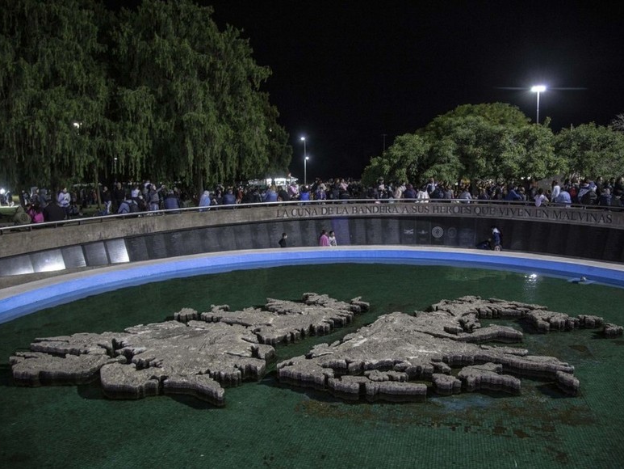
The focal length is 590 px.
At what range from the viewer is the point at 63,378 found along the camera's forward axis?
368 inches

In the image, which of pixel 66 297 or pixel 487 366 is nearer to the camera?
pixel 487 366

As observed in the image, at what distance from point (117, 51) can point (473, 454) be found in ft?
74.1

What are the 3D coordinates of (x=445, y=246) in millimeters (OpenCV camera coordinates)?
(5191, 457, 22988)

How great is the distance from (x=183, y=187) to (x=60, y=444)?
2620 cm

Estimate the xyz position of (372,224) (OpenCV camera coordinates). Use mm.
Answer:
(2422, -403, 23595)

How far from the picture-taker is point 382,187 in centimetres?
2688

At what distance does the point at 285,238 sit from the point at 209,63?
9062 millimetres

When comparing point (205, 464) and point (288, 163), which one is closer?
point (205, 464)

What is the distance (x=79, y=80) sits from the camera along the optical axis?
21510 millimetres

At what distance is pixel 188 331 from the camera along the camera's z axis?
11537 mm

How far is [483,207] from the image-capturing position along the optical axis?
22207 mm

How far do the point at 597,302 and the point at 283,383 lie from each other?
8950 millimetres

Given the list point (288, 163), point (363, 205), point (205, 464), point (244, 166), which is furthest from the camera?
point (288, 163)

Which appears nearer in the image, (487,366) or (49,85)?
(487,366)

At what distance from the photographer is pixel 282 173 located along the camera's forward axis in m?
64.0

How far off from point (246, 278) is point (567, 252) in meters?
10.9

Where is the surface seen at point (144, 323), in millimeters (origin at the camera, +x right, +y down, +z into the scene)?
(-3604, 1898, 12662)

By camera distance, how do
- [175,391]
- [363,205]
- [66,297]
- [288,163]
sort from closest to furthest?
[175,391]
[66,297]
[363,205]
[288,163]

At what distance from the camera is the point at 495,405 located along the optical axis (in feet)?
27.0

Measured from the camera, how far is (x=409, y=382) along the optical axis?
9.02m

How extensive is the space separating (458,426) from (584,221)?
14.1m

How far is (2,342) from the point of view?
38.0 feet
